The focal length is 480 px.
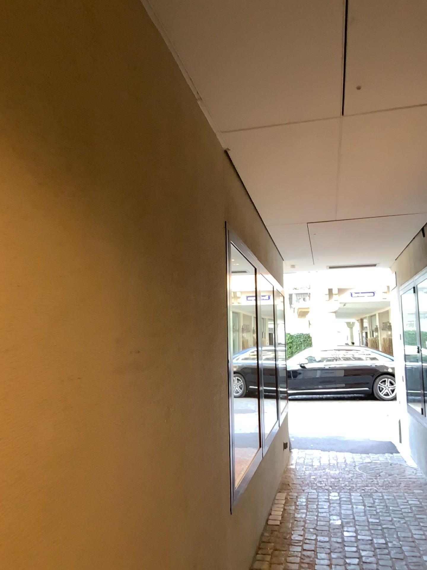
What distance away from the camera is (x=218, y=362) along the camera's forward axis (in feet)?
7.95

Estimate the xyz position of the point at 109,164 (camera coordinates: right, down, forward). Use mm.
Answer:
(-289, -325, 1313)

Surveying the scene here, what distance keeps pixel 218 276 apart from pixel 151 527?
130cm

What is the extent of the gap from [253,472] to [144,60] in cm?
286

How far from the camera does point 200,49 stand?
6.01 feet

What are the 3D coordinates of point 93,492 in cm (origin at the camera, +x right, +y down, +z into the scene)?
(-29, 50, 114)

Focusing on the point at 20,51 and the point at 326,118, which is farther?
the point at 326,118

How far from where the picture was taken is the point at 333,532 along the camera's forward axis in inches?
146

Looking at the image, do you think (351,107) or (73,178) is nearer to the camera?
(73,178)

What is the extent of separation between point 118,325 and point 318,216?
3.32 m

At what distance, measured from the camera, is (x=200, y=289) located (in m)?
2.18

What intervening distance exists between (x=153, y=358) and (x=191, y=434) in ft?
1.78

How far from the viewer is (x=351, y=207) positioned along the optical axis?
13.1ft

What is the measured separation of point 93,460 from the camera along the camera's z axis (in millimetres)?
1148

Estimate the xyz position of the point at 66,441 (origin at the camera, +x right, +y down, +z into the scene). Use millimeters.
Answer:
(-320, 341, 1037)

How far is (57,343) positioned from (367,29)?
153 centimetres

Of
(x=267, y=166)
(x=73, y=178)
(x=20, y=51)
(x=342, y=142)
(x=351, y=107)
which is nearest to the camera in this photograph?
(x=20, y=51)

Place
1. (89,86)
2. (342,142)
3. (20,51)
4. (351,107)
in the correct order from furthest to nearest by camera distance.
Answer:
(342,142) → (351,107) → (89,86) → (20,51)

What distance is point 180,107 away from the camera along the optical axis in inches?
78.3

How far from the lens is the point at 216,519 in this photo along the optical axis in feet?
7.39

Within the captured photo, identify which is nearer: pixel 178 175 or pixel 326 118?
pixel 178 175

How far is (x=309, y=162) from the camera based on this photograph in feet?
9.76

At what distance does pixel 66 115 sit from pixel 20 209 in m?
0.31
